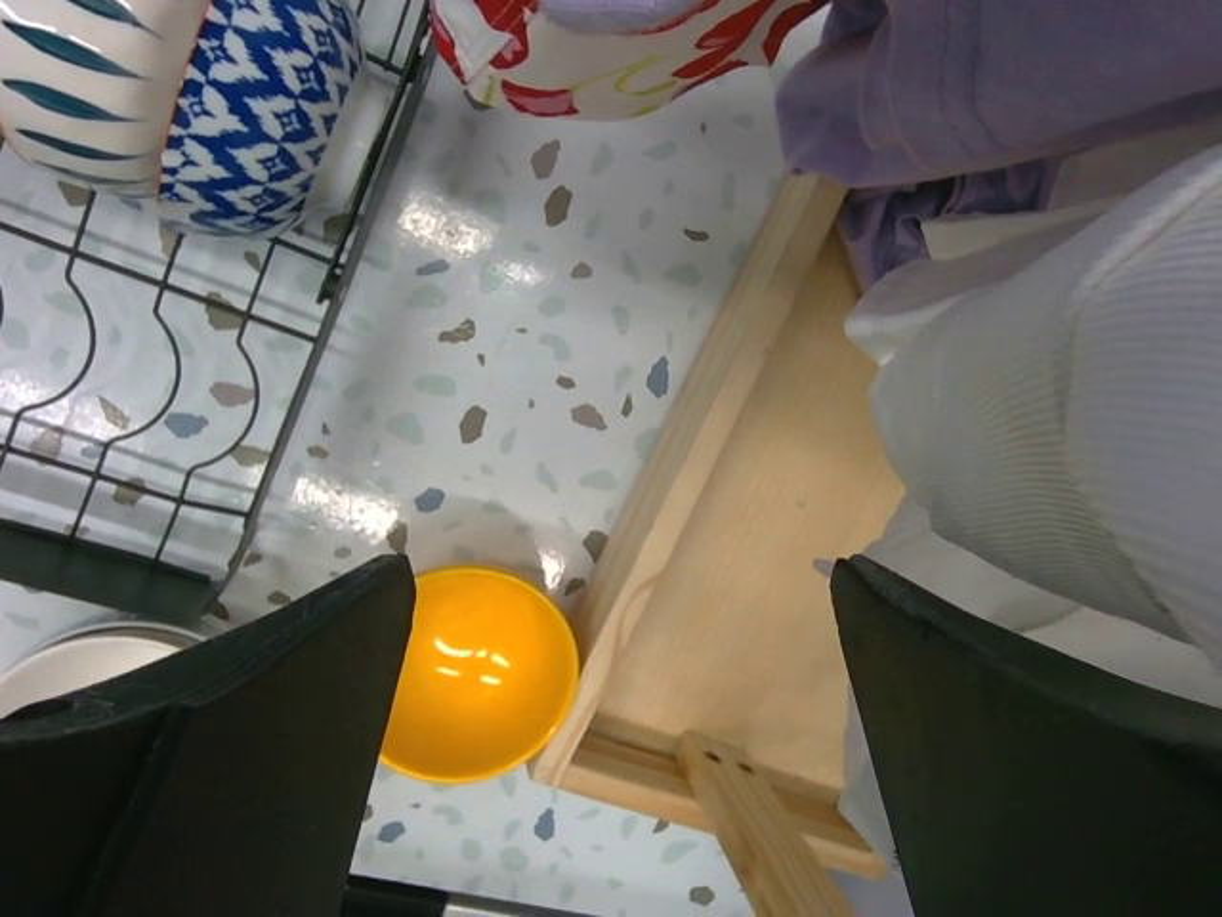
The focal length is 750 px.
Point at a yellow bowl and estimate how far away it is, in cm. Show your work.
Pixel: (485, 692)
Endpoints: (465, 783), (509, 575)
Span in the image = √((509 - 465)² + (783 - 575)²) = 213 px
Actual span ≈ 10.6 cm
Distance = focal length · actual span / span in the image = 750 · 10.6 / 213 = 37.3 cm
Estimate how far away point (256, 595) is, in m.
0.382
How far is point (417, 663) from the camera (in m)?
0.381
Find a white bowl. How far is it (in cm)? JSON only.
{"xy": [90, 67], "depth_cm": 22.9}
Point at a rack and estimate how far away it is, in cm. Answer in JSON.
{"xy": [128, 501], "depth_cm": 35.9}
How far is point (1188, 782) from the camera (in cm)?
5.3
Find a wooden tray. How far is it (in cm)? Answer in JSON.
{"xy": [707, 629], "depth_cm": 44.2}
